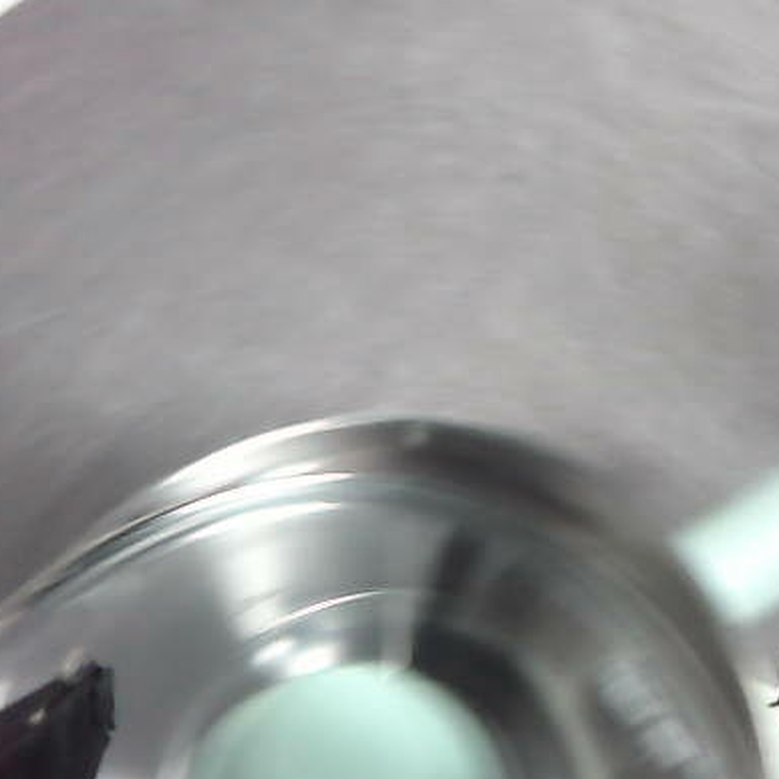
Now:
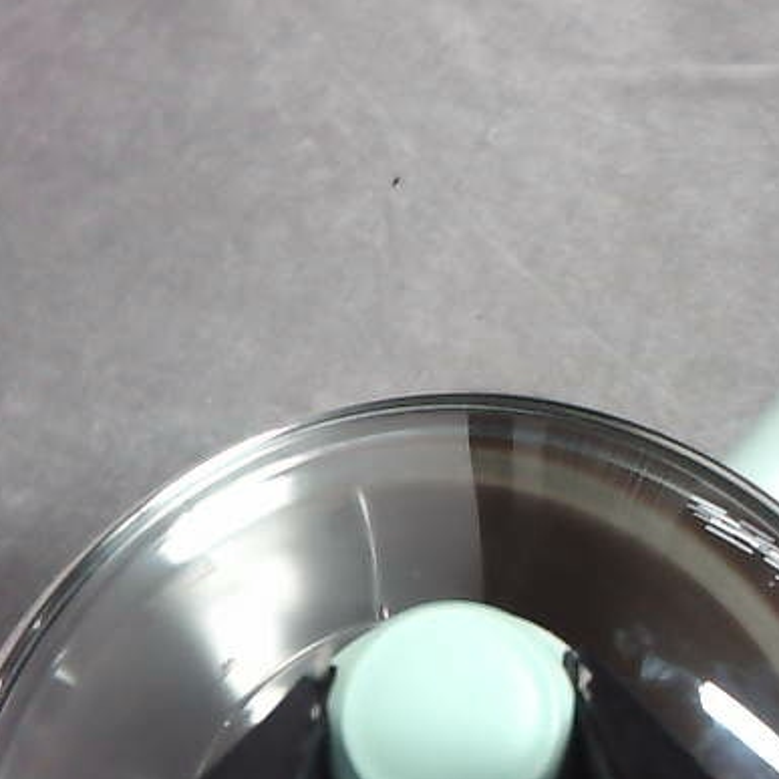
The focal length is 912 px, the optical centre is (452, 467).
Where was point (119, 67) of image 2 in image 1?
[281, 21]
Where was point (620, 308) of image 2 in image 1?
[693, 341]
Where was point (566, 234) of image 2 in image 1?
[659, 259]
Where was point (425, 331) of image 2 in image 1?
[506, 326]
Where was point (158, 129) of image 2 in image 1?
[304, 88]
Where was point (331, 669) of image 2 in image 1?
moved
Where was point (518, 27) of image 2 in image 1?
[662, 46]
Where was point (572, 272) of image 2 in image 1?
[656, 297]
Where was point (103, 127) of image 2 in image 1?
[256, 77]
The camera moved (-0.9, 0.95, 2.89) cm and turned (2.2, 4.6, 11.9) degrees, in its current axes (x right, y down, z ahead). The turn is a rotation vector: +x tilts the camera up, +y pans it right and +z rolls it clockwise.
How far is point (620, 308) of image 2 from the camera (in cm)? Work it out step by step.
Same point in image 1: (693, 341)
Lens distortion: small
Corrected for the turn = (693, 341) rotated by (-2.2, -4.6, -11.9) degrees = (589, 340)
Disparity in y = 340 - 308 = 32 px
Pixels from centre = 340 - 467 = -127 px
Depth = (focal length * move down - pixels from centre * move ahead) / disparity = (912 * 0.95 - (-127) * 2.89) / 32 = (866.4 - (-367.03)) / 32 = 1233.43 / 32 = 38.5 cm
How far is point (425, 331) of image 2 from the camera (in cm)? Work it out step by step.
Same point in image 1: (506, 326)
Lens distortion: small
Corrected for the turn = (506, 326) rotated by (-2.2, -4.6, -11.9) degrees = (407, 361)
Disparity in y = 361 - 331 = 30 px
Pixels from centre = 361 - 467 = -106 px
Depth = (focal length * move down - pixels from centre * move ahead) / disparity = (912 * 0.95 - (-106) * 2.89) / 30 = (866.4 - (-306.34)) / 30 = 1172.74 / 30 = 39.1 cm
